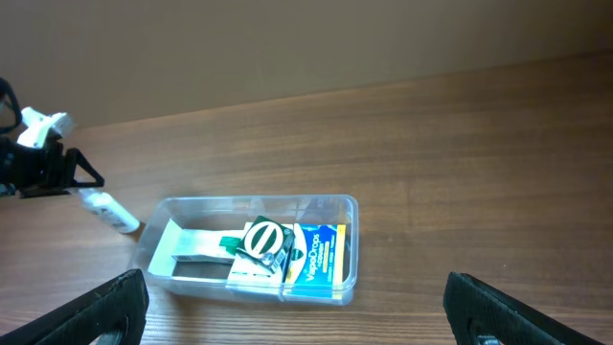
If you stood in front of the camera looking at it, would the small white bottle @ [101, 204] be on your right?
yes
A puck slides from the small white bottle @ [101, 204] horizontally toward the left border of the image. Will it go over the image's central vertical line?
no
